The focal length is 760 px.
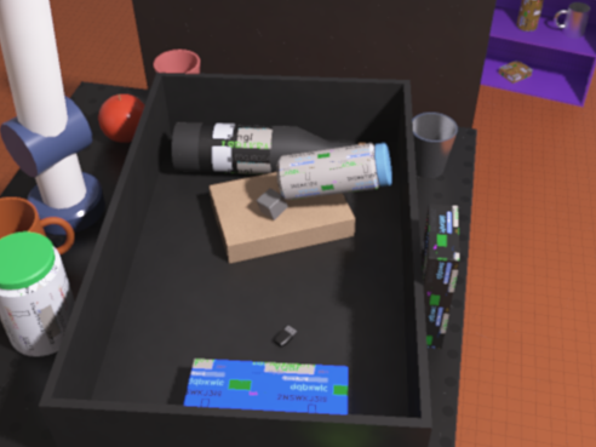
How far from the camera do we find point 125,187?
1.028m

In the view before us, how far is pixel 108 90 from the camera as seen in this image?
1378mm

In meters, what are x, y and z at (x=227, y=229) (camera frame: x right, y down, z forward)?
(-0.100, 0.009, 1.073)

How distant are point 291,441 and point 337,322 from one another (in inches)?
9.03

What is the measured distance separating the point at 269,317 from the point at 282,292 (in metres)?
0.046

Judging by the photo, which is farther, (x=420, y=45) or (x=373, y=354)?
(x=420, y=45)

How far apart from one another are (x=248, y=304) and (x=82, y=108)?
54.2 centimetres

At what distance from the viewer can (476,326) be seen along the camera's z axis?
6.134 ft

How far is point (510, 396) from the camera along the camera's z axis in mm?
1732

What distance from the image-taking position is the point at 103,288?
95.3cm

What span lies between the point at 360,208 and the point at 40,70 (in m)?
0.493

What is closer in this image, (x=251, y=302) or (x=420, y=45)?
(x=251, y=302)

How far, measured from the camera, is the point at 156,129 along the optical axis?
1185mm

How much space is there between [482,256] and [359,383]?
1173 mm

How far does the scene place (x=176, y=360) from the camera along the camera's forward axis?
3.166ft

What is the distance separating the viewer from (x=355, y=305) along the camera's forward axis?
1.023 metres

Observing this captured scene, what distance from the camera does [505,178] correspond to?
224.4cm

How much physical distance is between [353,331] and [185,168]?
1.252ft

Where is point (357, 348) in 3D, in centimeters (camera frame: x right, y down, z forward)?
(7.6, 15.9, 97.5)

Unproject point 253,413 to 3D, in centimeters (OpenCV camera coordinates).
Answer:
(-4.5, 19.3, 77.9)
